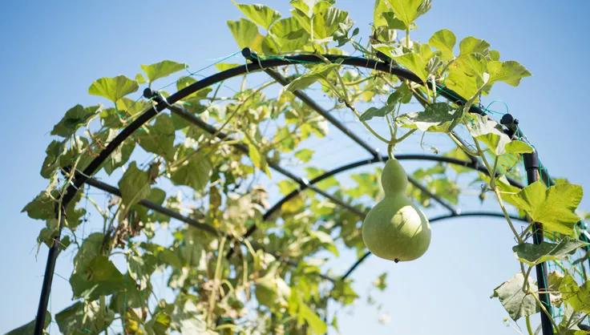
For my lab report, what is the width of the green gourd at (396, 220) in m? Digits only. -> 0.15
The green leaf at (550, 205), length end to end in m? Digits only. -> 0.18
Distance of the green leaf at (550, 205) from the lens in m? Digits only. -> 2.15
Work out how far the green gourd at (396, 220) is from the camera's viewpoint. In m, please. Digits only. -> 2.12
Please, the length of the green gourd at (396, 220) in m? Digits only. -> 0.24
